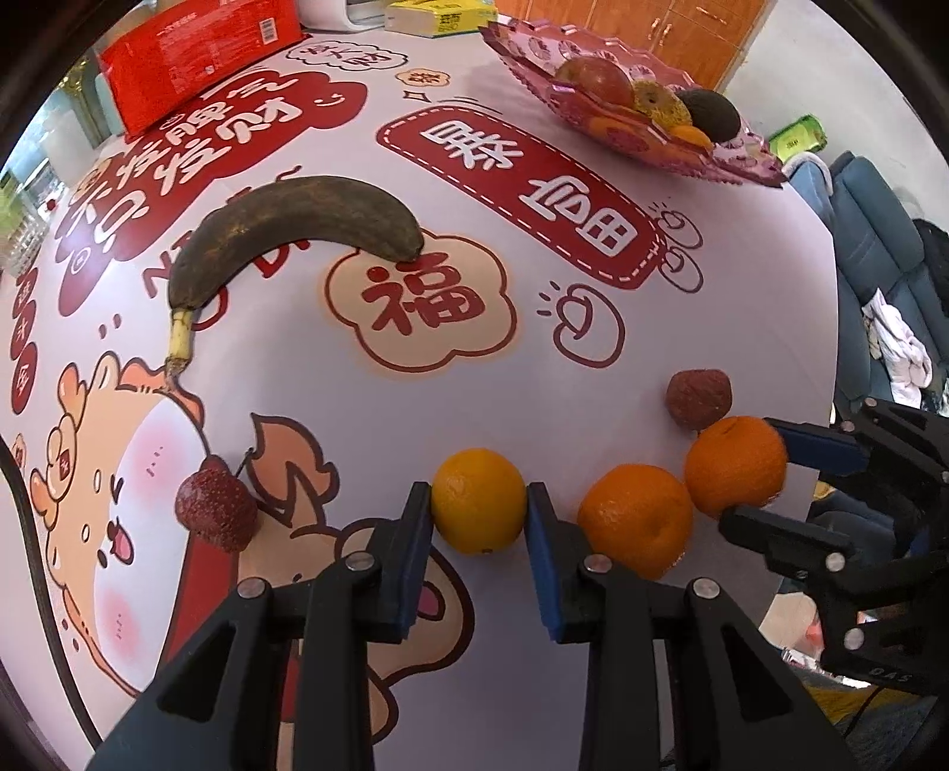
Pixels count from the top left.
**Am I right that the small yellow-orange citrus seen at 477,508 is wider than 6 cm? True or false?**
False.

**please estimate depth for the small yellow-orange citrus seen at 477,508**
About 10.5 cm.

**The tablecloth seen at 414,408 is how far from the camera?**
About 14.4 cm.

